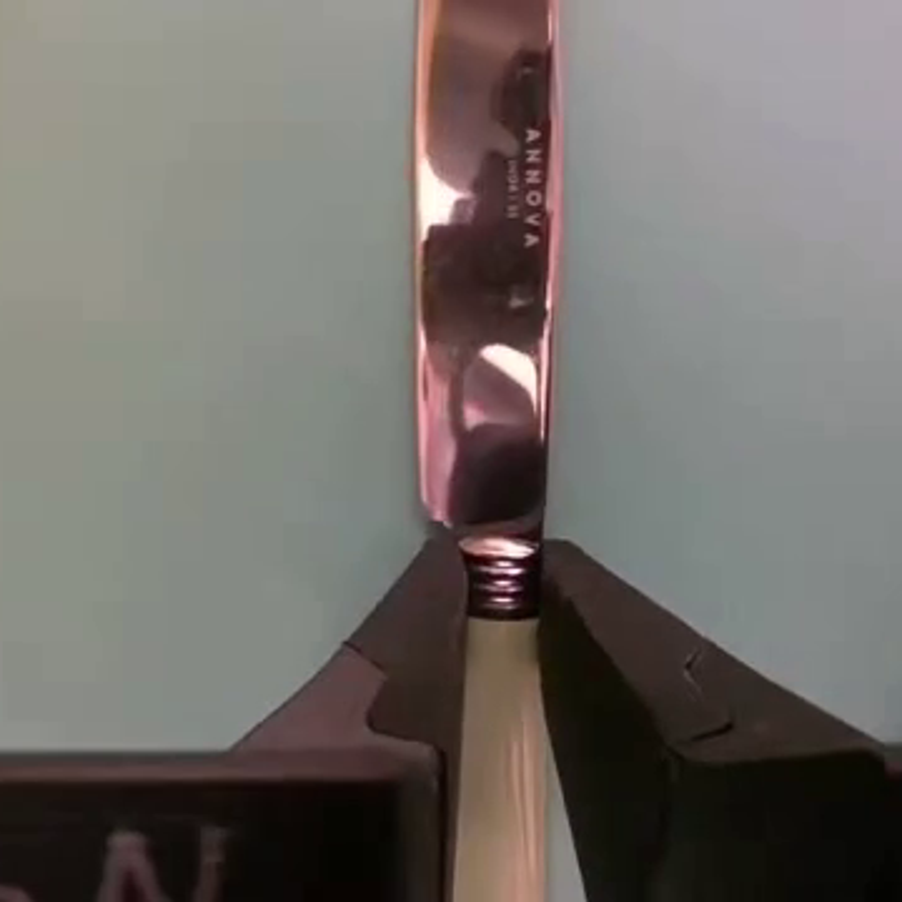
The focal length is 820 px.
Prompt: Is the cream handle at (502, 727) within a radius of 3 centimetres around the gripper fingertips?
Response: yes

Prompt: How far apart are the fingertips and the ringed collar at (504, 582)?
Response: 0.3 centimetres

